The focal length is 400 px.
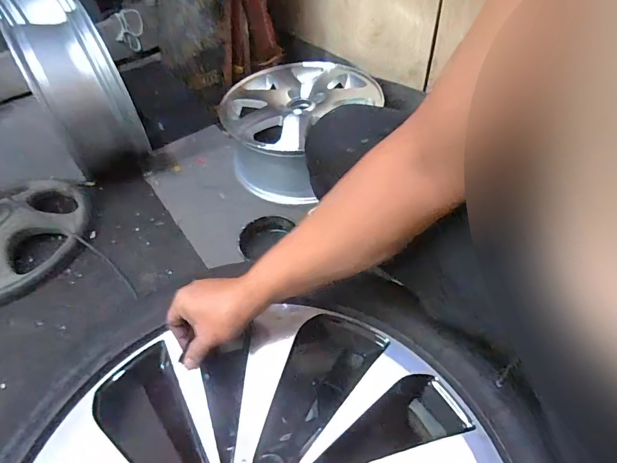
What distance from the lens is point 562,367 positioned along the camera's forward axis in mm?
327

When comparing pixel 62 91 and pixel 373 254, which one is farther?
pixel 62 91

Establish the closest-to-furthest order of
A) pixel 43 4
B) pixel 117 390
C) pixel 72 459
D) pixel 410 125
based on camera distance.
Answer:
pixel 410 125, pixel 72 459, pixel 117 390, pixel 43 4

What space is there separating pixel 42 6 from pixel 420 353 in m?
1.27

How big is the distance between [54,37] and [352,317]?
96.5 centimetres

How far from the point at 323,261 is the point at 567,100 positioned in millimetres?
245

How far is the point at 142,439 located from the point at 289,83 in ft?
2.97

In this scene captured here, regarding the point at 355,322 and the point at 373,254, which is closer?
the point at 373,254

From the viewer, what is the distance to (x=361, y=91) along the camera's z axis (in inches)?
39.47

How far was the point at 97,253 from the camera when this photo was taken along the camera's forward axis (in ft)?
3.05

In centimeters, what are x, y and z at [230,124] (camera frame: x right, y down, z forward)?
(-19.0, -26.1, 95.7)

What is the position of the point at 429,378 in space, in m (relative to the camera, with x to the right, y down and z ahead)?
(0.143, 0.173, 0.470)

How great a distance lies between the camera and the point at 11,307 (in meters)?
0.83

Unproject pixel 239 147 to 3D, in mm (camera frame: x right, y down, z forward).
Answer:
(-178, -216, 1014)

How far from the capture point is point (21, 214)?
93.9cm

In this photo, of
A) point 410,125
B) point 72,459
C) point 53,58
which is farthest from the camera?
point 53,58

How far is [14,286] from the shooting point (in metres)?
0.85

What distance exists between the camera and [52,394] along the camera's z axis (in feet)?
1.54

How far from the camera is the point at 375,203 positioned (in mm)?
374

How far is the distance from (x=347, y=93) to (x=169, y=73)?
850 mm

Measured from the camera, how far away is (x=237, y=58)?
1.12 metres

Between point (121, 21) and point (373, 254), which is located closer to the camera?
point (373, 254)

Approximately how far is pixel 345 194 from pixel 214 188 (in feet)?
2.39
